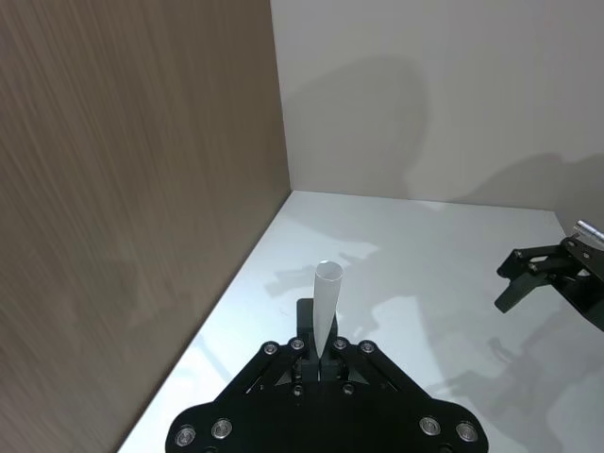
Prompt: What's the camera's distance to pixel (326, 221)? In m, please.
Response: Measured from the camera, pixel (326, 221) is 0.727 m away.

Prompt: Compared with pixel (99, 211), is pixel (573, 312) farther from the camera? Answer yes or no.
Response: Yes

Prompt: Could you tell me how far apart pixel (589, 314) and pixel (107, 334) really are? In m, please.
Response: From pixel (589, 314) to pixel (107, 334) it is 0.384 m.

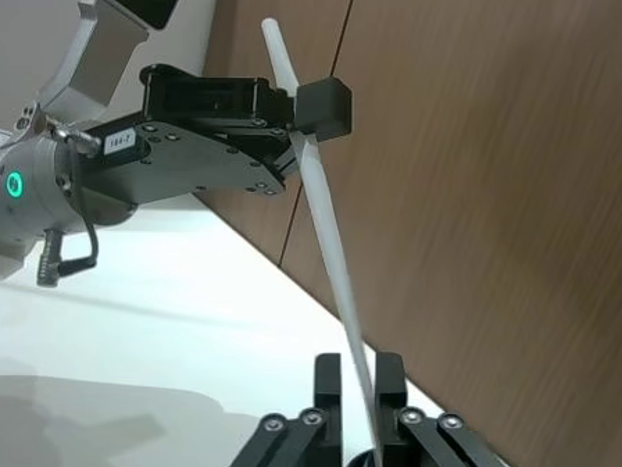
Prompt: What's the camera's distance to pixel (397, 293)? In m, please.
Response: Measured from the camera, pixel (397, 293) is 0.616 m away.

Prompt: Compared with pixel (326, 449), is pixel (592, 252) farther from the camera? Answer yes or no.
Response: Yes

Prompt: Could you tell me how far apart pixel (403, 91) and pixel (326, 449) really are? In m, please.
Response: From pixel (403, 91) to pixel (326, 449) it is 0.520 m.

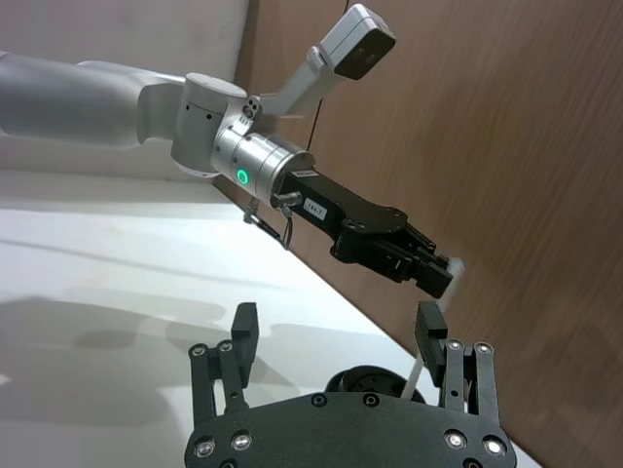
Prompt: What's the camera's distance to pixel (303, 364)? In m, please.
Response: Measured from the camera, pixel (303, 364) is 0.470 m away.

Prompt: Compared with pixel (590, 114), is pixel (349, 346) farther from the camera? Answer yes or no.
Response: Yes

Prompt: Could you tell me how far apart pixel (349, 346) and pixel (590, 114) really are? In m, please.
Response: From pixel (349, 346) to pixel (590, 114) it is 0.388 m.

